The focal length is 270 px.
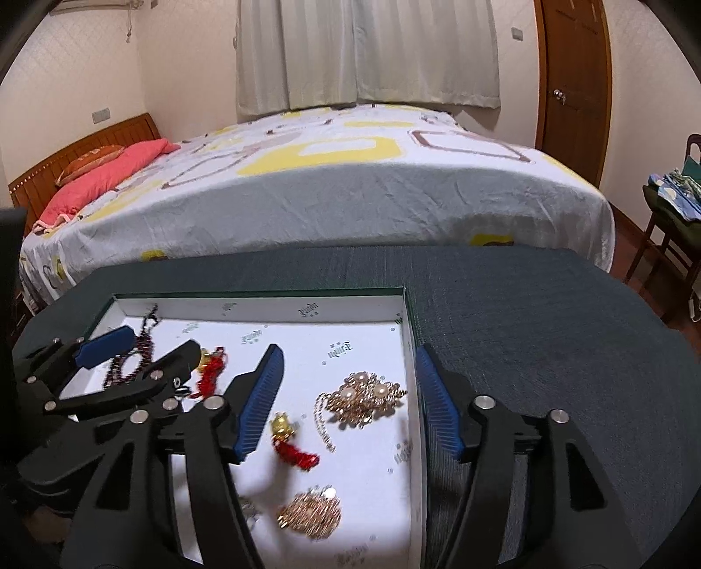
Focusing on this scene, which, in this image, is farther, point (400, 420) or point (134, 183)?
point (134, 183)

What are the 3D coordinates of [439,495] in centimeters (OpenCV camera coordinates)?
(5.2, 12.4, 11.4)

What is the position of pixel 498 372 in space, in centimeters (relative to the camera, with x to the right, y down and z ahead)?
(11.4, 7.0, 17.7)

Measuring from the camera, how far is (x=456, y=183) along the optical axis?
1.040ft

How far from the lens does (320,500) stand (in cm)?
11.5

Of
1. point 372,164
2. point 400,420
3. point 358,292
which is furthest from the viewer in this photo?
point 372,164

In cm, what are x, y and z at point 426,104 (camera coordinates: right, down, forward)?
(47.1, -109.1, 135.1)

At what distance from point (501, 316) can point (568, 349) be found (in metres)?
0.07

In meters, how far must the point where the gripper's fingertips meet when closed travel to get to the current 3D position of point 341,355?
0.07

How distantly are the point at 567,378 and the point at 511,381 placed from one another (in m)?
0.06

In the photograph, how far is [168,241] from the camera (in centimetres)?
39.8

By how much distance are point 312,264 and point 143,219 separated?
1.214 ft

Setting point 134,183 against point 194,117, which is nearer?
point 134,183

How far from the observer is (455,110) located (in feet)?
4.47

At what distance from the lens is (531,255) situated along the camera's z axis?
0.998 ft

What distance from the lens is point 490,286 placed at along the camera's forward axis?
0.854 ft

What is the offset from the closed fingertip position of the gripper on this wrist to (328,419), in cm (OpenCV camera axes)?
(-1.5, 5.2, 3.0)

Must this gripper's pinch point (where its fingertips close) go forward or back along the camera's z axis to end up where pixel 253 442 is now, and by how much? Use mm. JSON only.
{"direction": "back", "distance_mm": 59}

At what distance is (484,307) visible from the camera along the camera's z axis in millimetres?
237

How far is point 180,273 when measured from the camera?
1.128ft

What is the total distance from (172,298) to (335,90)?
5.209 feet

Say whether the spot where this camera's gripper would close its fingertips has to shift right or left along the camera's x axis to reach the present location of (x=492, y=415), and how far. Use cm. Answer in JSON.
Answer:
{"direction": "right", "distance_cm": 4.3}

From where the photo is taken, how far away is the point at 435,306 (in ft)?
0.80

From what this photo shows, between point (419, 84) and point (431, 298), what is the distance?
1558mm

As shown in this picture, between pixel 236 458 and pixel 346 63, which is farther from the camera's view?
pixel 346 63

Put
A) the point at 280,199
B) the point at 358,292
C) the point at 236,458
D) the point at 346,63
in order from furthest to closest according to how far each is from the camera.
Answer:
the point at 346,63
the point at 280,199
the point at 358,292
the point at 236,458

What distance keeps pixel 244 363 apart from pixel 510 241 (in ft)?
1.23
